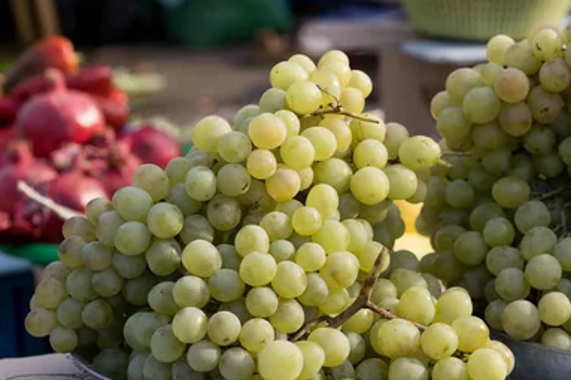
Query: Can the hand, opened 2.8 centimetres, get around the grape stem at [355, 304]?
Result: nope
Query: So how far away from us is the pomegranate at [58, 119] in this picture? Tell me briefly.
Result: Roughly 180.0 centimetres from the viewpoint.
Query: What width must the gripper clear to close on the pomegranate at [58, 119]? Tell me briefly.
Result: Approximately 9.1 centimetres.
